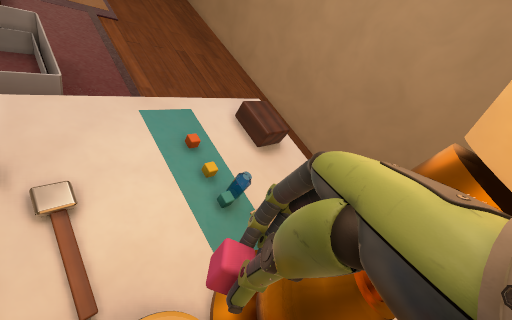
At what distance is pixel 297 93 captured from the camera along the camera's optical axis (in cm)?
264.5

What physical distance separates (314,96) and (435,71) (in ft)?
3.534

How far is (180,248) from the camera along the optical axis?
42.9 centimetres

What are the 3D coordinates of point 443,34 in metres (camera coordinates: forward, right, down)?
(1.686, 1.453, -0.973)

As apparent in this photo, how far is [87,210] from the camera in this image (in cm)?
39.0

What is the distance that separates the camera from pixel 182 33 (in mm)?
2898

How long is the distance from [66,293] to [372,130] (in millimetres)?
2380

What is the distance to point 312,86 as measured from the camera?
2.497m

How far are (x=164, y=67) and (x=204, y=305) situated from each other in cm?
235.8

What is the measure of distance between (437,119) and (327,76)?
3.540 feet

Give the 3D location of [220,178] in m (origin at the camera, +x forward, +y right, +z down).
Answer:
(0.589, -0.096, 0.050)

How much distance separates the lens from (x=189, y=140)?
58.3cm

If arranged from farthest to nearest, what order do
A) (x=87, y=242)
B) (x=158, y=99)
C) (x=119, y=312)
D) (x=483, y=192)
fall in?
(x=158, y=99) > (x=87, y=242) > (x=119, y=312) > (x=483, y=192)

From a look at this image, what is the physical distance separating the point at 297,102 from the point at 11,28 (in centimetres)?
243.2

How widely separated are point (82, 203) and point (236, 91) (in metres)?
2.456

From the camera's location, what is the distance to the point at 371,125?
215.3 cm

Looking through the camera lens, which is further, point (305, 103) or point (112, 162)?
point (305, 103)

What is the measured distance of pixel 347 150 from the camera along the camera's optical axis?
2.361 m

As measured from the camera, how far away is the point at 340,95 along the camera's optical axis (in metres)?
2.303

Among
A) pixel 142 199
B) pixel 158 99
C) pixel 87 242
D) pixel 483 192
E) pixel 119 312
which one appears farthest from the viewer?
pixel 158 99

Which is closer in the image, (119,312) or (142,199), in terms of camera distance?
(119,312)

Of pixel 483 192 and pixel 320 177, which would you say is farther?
pixel 483 192

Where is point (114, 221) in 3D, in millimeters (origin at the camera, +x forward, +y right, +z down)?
(401, -261, 113)
